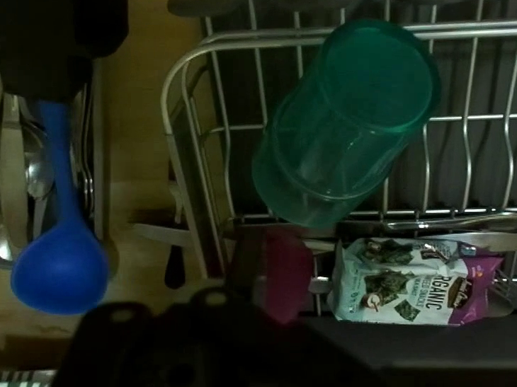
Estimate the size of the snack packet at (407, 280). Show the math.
Real size ≈ 13.6 cm
Endpoints: (333, 277), (491, 285)
Apparent size = sqrt((491 - 333)^2 + (285 - 277)^2) = 158 px
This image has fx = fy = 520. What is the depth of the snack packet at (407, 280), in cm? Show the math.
Distance = focal length * real size / apparent size = 520 * 13.6 / 158 = 44.8 cm
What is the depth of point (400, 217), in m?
0.457
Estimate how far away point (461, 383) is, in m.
0.092
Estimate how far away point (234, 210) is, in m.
0.417
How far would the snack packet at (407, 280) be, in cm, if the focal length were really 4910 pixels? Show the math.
Distance = focal length * real size / apparent size = 4910 * 13.6 / 158 = 422.6 cm
